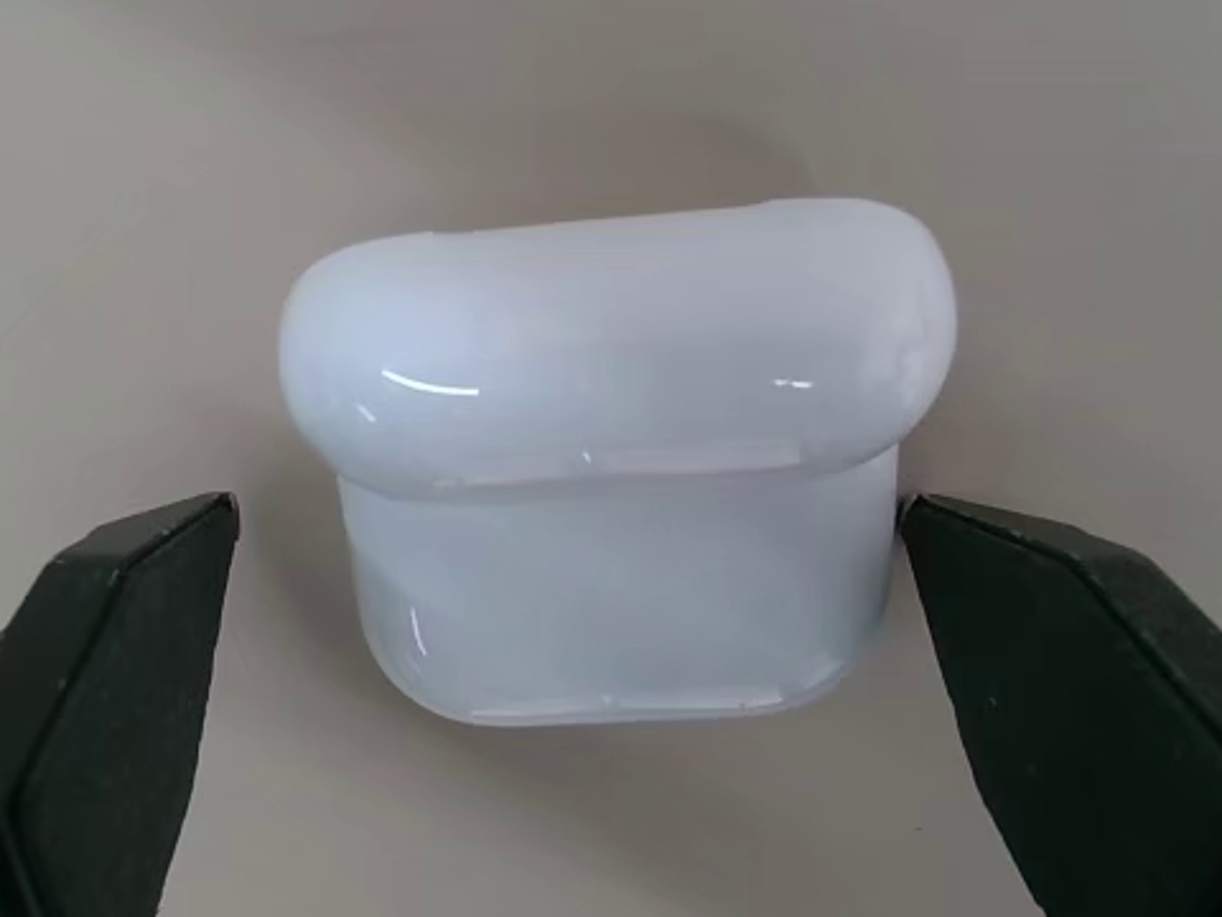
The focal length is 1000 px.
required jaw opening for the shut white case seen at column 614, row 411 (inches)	1.9
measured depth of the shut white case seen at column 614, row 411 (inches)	2.9
